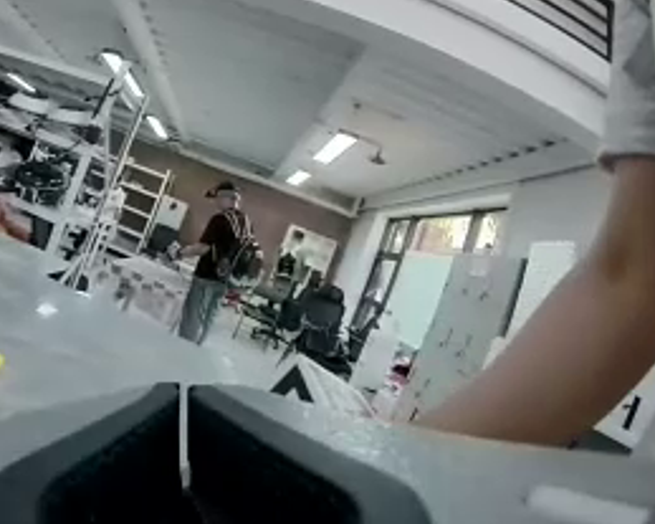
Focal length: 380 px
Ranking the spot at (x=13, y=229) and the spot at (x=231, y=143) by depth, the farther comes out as the spot at (x=231, y=143).
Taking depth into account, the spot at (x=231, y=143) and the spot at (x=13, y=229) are 3.06 m apart.
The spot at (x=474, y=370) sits 2.90 m from the camera.
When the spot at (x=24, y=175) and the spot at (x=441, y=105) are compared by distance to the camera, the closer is the spot at (x=24, y=175).
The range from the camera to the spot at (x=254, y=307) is 4.80 m.
